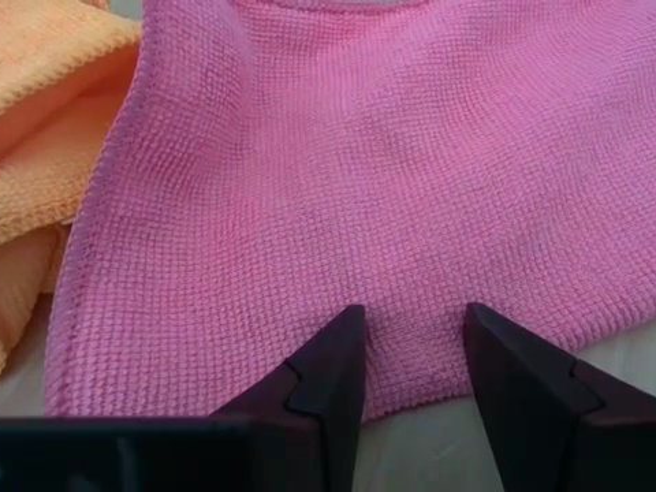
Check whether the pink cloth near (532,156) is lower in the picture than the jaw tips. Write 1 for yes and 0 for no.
0.

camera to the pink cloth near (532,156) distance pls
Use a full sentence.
Seen from the camera, the pink cloth lies at a depth of 4.8 inches.

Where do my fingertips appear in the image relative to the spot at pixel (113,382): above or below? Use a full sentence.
In the image, the fingertips are above the spot at pixel (113,382).

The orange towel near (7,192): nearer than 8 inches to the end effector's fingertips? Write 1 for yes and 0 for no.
1

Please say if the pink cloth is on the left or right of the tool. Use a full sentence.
In this image, the pink cloth sits on the gripper's right.

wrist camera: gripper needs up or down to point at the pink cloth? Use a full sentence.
For the jaws to point directly at the pink cloth, the camera frame direction is up.

